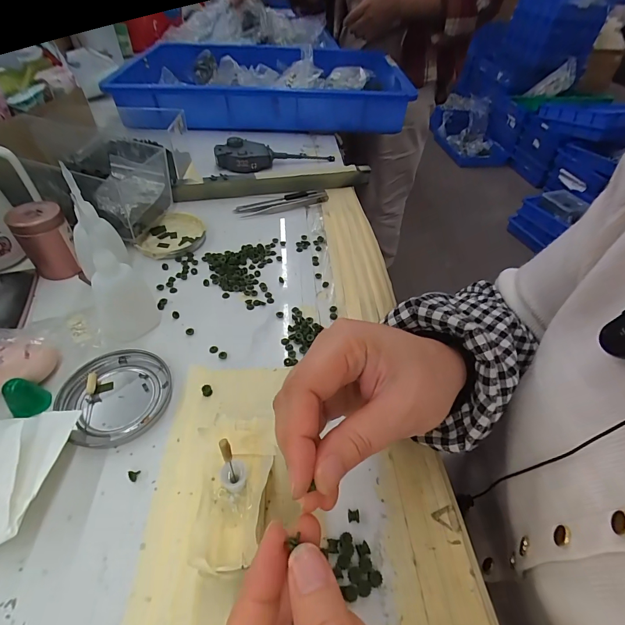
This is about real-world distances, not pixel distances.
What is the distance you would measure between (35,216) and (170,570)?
1.043ft

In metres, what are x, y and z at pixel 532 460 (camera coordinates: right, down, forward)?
(0.137, 0.092, 0.217)

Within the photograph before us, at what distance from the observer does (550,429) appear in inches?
8.23

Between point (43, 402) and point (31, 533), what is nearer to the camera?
point (31, 533)

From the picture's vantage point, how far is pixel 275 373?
29.3cm

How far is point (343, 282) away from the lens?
0.368m

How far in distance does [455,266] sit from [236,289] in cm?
175.5

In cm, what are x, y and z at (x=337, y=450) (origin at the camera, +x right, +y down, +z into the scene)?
(1.1, 6.0, 15.1)

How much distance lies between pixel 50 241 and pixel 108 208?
0.215 ft

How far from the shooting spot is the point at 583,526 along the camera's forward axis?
17.9cm

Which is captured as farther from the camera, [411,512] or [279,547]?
[411,512]

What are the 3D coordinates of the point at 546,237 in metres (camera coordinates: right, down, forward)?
(1.134, -0.362, 1.686)

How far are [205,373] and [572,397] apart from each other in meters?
0.254

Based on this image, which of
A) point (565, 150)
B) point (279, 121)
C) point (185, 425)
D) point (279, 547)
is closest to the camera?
point (279, 547)

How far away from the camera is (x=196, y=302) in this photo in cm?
34.4

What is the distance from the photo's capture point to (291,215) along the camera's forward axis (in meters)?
0.476

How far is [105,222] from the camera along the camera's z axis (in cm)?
33.3

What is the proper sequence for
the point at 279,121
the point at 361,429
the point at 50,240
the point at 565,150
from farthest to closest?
the point at 565,150 > the point at 279,121 > the point at 50,240 > the point at 361,429

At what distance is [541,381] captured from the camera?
22.9cm

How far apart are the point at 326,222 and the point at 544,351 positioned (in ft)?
0.958

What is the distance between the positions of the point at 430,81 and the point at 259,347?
94.5 cm

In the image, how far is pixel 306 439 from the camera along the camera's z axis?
14.6cm

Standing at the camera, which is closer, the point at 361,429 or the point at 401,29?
the point at 361,429
